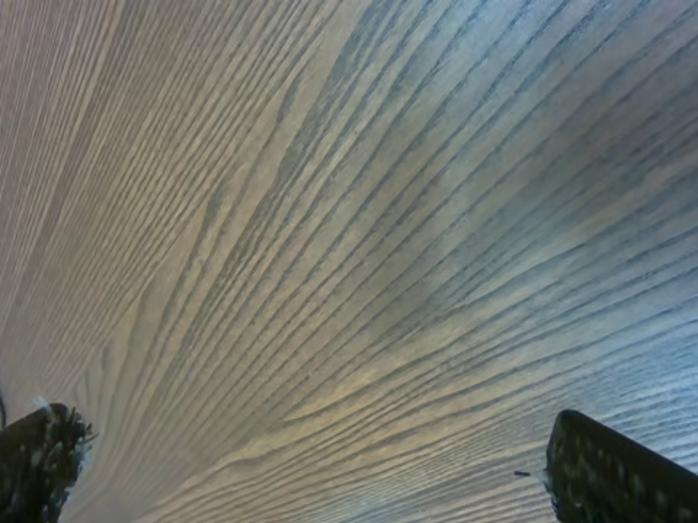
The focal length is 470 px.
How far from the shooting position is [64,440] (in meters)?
0.08

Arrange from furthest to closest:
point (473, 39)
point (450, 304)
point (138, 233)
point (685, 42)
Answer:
point (138, 233), point (450, 304), point (473, 39), point (685, 42)

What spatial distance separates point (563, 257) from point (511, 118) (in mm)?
56

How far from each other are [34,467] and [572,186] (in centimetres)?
17.4

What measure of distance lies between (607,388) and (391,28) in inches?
6.47

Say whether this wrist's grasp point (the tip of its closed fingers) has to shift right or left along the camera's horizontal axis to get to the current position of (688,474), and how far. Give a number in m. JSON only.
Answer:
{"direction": "right", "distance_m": 0.055}

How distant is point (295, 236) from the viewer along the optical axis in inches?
9.16

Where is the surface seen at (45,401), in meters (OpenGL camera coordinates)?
(-0.285, -0.132, -0.426)

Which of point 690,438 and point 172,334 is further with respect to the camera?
point 172,334

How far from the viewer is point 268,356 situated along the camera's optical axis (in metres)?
0.27

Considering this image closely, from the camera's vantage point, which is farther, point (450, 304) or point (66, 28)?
point (66, 28)

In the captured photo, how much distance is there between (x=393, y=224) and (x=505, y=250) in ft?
0.15

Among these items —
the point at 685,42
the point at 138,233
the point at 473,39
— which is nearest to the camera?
the point at 685,42

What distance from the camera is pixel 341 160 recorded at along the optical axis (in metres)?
0.21

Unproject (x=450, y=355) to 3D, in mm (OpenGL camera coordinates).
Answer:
(46, -43, -219)

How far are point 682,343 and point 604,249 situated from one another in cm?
4.4

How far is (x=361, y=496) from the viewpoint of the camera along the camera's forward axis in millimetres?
279

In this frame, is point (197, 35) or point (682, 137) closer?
point (682, 137)

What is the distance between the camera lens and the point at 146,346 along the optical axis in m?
0.32

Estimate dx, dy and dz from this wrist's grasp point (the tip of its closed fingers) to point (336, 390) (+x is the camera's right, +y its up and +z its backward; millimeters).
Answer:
(-1, -36, -163)

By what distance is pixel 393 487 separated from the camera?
0.869ft

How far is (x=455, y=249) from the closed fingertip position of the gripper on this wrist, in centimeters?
12.3

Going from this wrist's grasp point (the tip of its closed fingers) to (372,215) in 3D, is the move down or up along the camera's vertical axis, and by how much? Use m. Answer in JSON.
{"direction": "up", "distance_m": 0.055}

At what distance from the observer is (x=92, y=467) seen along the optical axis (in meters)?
0.43

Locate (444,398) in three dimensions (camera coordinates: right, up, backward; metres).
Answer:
(0.045, -0.066, -0.229)

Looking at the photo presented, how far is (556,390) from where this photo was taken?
0.667ft

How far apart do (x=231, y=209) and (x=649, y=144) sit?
181mm
